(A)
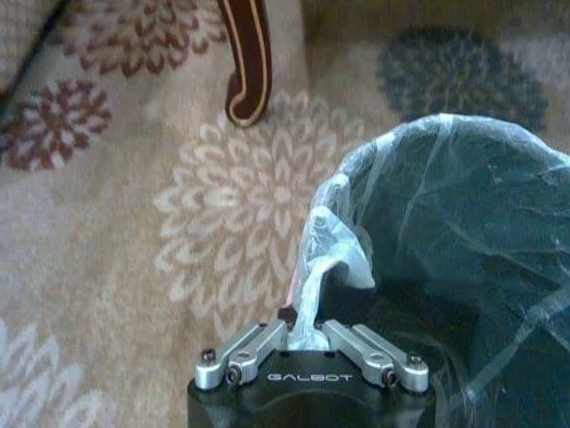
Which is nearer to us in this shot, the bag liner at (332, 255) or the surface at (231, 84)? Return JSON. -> {"result": "bag liner at (332, 255)"}
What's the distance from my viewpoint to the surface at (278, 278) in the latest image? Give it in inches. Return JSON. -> {"result_in": 19.2}
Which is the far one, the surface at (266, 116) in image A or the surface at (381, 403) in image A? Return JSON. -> {"result": "surface at (266, 116) in image A"}
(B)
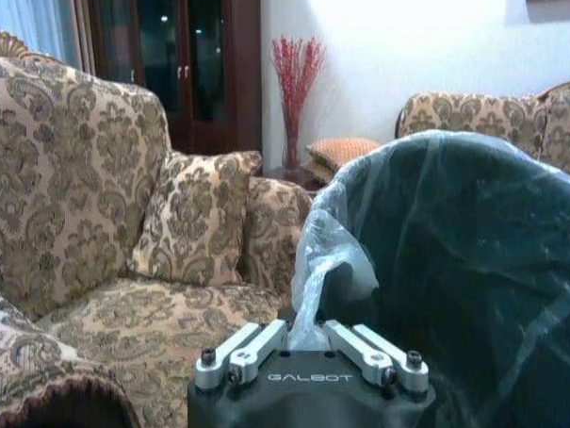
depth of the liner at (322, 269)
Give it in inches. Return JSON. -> {"result_in": 7.2}
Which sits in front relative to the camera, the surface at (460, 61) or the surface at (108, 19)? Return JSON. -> {"result": "surface at (460, 61)"}
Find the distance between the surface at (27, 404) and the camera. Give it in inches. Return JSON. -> {"result_in": 14.6}
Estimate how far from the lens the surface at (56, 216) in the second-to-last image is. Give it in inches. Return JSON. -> {"result_in": 21.4}
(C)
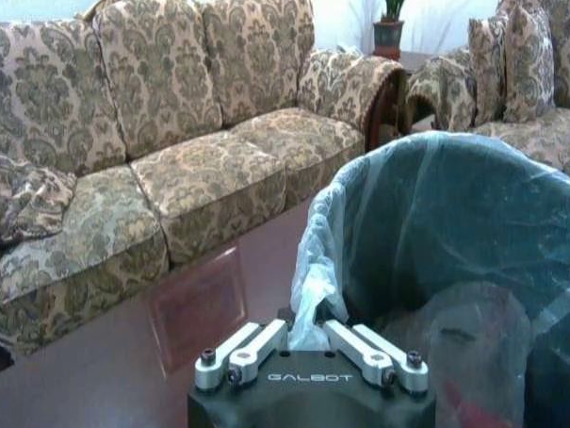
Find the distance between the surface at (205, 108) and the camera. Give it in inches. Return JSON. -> {"result_in": 68.0}
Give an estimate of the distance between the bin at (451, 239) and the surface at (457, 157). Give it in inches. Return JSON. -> {"result_in": 2.2}
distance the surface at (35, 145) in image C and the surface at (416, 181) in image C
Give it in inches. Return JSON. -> {"result_in": 63.5}
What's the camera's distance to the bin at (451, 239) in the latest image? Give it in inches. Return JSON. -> {"result_in": 10.7}
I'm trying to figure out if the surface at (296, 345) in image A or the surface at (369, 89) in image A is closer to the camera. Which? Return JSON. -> {"result": "surface at (296, 345) in image A"}
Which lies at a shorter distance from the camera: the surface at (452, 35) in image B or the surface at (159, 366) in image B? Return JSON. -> {"result": "surface at (159, 366) in image B"}
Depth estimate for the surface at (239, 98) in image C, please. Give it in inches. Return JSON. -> {"result_in": 71.8}
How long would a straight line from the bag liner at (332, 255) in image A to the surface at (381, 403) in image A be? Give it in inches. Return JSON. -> {"result_in": 2.8}
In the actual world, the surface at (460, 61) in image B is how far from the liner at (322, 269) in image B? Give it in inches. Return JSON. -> {"result_in": 90.0}
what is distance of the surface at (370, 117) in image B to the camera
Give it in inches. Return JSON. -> {"result_in": 90.6}
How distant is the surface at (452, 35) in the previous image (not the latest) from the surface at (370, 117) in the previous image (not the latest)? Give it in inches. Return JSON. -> {"result_in": 25.5}
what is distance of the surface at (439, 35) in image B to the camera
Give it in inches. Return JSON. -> {"result_in": 80.0}
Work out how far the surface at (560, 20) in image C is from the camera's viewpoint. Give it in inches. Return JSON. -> {"result_in": 64.2}
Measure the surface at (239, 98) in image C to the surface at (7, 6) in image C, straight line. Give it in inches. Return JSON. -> {"result_in": 43.8}
